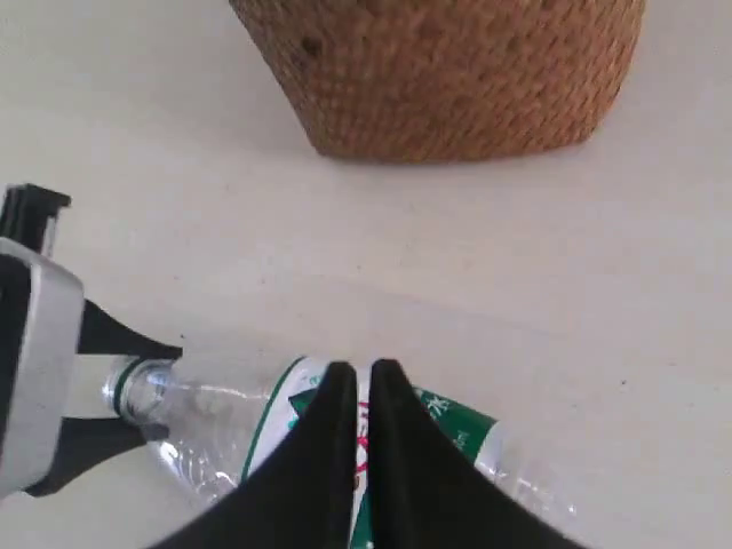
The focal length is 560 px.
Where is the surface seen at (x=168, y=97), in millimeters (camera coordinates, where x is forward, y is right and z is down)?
(406, -140, -107)

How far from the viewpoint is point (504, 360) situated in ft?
0.860

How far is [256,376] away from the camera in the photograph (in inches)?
11.62

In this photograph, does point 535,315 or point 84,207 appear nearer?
point 535,315

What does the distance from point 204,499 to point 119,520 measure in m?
0.059

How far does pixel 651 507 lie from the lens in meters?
0.222

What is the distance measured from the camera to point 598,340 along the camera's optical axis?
25.3cm

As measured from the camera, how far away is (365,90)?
0.245 meters

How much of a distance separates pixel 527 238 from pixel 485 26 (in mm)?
112

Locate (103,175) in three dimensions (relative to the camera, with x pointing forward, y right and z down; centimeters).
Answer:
(39.3, -18.0, -4.9)

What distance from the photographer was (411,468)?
0.253 feet

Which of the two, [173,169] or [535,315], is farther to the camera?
[173,169]

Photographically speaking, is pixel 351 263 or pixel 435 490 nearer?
pixel 435 490

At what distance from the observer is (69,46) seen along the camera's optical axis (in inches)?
18.57

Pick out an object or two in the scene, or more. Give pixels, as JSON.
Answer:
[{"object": "bottle", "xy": [219, 416]}]

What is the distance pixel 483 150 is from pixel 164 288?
0.661 feet

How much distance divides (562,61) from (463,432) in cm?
15.6

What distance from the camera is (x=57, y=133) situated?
0.426 meters
